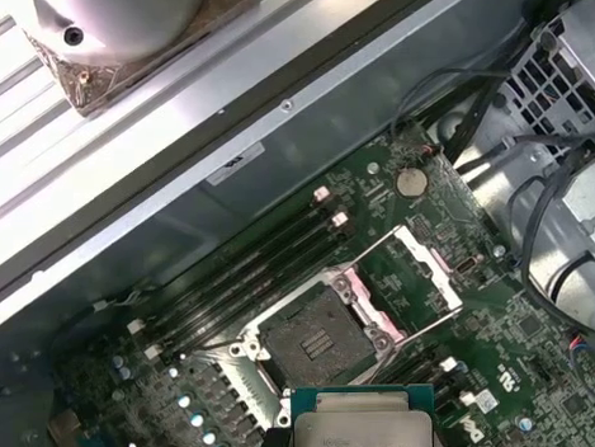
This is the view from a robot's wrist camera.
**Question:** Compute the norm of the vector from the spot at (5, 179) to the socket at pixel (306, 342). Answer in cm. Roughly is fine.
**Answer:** 26 cm or so.

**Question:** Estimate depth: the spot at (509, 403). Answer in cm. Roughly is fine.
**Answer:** About 31 cm.

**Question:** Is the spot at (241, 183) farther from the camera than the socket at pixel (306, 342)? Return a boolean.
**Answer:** False

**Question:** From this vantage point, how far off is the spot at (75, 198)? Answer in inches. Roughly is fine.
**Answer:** The spot at (75, 198) sits about 15 in away.

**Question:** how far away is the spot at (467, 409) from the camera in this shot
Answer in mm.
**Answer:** About 294 mm from the camera.

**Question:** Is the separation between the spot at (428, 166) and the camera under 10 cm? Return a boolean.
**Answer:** False

